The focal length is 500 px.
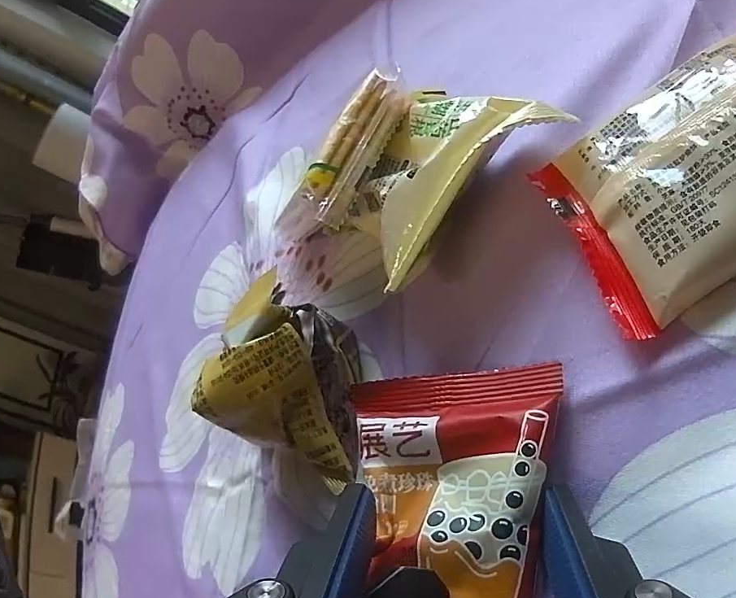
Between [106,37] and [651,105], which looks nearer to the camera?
[651,105]

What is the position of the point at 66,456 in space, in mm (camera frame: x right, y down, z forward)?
(-1322, 601, 1793)

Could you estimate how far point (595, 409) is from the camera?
11.0 cm

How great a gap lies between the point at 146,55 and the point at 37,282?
71.61 inches

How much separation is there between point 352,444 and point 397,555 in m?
0.06

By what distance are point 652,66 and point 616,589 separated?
0.16 meters

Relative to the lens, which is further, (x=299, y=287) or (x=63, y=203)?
(x=63, y=203)

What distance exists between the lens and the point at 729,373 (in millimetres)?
88

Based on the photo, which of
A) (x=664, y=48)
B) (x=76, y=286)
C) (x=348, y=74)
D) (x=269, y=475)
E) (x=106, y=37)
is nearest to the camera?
(x=664, y=48)

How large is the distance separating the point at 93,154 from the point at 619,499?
2.456ft

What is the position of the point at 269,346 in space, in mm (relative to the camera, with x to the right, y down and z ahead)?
(-32, 14, 158)

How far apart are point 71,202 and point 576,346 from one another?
144.5 cm

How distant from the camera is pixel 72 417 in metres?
2.02

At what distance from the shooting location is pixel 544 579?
3.88 inches

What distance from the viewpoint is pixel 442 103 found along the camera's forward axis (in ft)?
0.54

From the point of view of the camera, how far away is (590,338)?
0.390 ft

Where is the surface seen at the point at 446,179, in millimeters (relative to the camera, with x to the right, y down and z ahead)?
(22, -36, 145)

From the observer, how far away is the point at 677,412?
0.09 metres

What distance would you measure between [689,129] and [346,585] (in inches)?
5.24

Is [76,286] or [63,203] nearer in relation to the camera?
[63,203]

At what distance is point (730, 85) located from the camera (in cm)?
10.1

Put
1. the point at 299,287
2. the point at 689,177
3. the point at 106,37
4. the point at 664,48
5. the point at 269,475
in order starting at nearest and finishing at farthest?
the point at 689,177 < the point at 664,48 < the point at 269,475 < the point at 299,287 < the point at 106,37

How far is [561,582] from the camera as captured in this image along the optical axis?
0.08m
